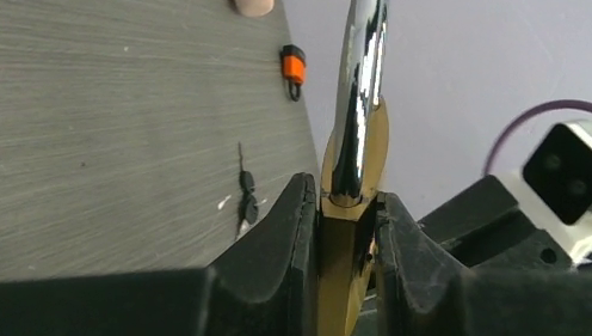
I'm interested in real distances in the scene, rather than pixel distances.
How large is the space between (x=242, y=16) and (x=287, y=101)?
13.2cm

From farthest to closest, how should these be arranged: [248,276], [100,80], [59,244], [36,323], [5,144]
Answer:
[100,80] → [59,244] → [5,144] → [248,276] → [36,323]

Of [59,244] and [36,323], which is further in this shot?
[59,244]

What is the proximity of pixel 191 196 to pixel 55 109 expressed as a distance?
0.471 ft

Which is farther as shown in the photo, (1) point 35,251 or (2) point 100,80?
(2) point 100,80

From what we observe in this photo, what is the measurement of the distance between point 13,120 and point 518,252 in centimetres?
27.9

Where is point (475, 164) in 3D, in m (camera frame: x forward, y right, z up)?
(0.725, 0.262, 0.005)

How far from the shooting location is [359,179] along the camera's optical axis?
0.121m

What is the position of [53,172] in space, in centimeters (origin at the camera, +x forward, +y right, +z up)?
(32.8, -14.3, -0.2)

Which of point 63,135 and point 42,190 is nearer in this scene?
point 42,190

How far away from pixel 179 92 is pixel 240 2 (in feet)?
0.564

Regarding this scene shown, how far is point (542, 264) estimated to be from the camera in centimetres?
21.9

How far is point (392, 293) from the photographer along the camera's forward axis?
7.8 cm

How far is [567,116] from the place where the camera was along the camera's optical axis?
672 millimetres

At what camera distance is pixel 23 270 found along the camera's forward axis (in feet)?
0.984

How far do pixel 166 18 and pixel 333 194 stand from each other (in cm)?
39.1

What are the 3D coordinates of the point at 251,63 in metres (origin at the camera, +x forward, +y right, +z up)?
(0.611, -0.051, 0.122)

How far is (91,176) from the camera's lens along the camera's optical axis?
35.6 cm

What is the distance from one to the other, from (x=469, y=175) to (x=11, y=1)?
0.596 meters

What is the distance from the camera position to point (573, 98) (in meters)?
0.667

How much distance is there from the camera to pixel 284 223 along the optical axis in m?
0.114

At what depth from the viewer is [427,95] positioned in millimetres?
735

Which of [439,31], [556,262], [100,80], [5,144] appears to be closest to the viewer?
[556,262]
